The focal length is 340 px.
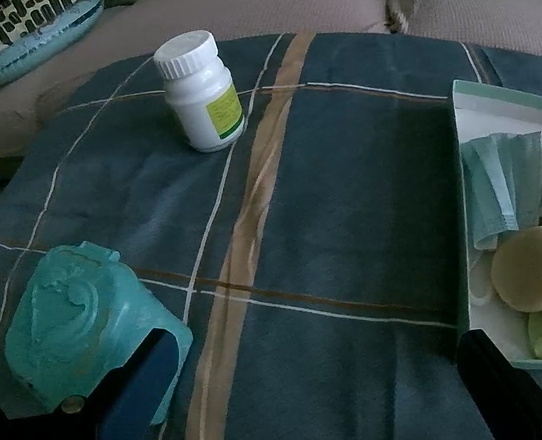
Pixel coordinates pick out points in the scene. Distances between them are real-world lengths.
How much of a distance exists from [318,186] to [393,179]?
0.180ft

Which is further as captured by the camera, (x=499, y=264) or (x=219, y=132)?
(x=219, y=132)

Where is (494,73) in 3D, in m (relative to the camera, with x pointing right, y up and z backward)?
(0.239, 0.167, -0.292)

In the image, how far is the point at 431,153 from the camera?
0.794 feet

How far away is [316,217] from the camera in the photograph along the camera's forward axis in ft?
0.755

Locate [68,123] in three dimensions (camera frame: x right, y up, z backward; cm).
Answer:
(-26.9, 12.7, -38.1)

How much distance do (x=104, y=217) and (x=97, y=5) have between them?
877mm

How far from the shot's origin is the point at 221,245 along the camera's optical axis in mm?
235

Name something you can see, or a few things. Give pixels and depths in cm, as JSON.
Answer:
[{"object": "teal pack", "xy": [78, 327], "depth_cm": 12.9}, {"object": "plaid-covered table", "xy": [328, 199], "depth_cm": 23.7}]

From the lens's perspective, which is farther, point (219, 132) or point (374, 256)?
point (219, 132)

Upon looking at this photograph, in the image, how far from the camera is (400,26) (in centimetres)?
43.6

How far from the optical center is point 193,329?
0.204 m

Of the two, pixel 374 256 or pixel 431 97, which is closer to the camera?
pixel 374 256

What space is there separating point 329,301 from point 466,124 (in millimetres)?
193

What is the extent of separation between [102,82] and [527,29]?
2.159ft

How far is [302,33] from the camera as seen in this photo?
0.409 m

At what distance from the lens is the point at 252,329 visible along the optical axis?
194mm

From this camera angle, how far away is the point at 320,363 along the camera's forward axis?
0.174 metres
